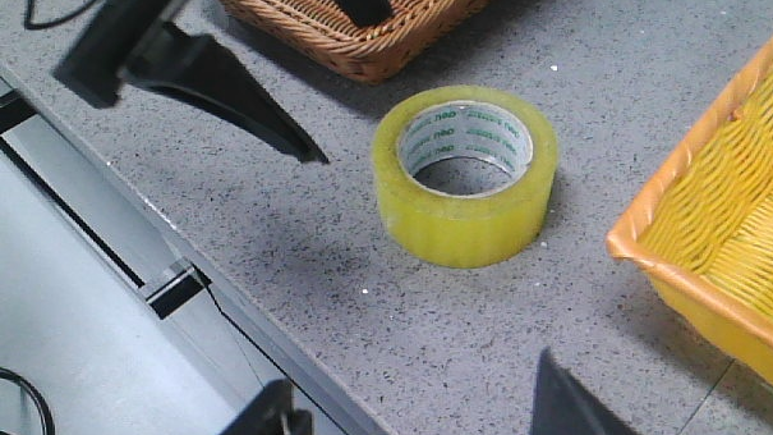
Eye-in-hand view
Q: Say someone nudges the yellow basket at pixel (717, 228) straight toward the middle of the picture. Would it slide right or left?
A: Left.
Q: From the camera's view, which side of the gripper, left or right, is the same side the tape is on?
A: Right.
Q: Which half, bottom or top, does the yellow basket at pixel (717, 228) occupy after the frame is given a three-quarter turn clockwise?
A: Top.
